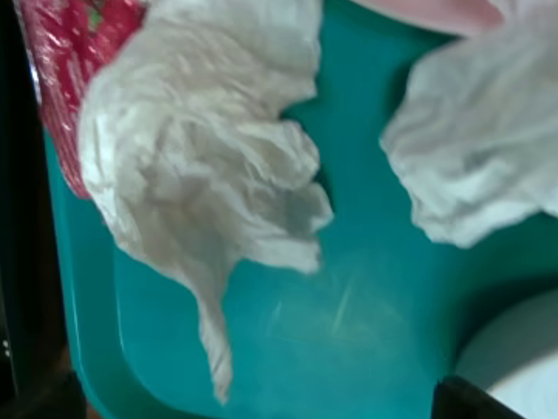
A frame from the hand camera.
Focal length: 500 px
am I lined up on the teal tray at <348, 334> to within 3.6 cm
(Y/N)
N
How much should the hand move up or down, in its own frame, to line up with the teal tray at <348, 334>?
down: 5.1 cm
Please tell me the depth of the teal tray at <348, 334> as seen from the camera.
19.1 cm
